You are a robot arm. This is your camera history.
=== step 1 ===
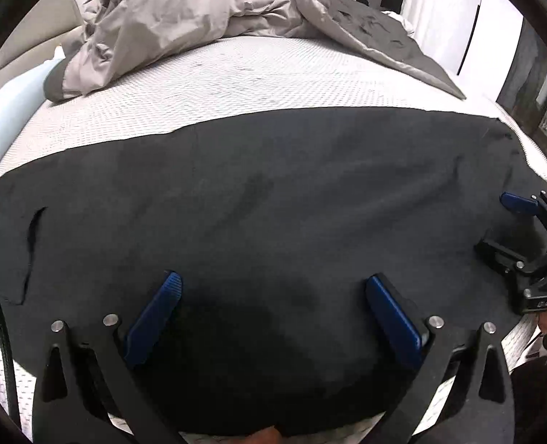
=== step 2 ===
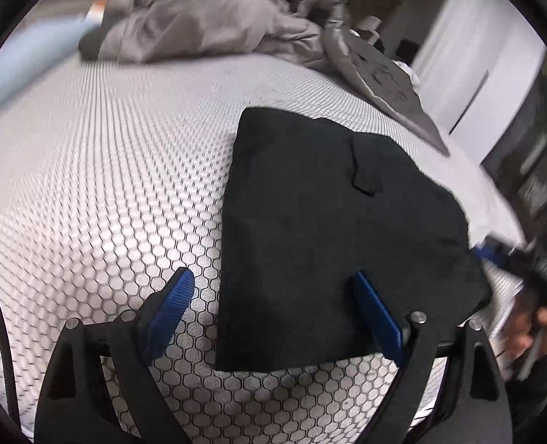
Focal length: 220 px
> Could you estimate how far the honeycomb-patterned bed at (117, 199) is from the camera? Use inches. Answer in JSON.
{"value_in": 6.3}
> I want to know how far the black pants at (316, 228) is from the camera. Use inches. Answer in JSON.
{"value_in": 6.7}
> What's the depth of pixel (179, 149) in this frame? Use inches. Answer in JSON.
{"value_in": 8.8}
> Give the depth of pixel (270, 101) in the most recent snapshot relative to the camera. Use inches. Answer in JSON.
{"value_in": 15.5}
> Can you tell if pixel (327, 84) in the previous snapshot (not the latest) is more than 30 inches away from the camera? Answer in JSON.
{"value": false}
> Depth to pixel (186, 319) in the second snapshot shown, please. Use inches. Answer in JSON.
{"value_in": 4.9}
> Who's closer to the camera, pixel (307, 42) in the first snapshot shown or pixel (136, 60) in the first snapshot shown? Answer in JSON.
{"value": "pixel (136, 60) in the first snapshot shown"}
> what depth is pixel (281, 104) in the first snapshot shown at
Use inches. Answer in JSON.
{"value_in": 12.0}
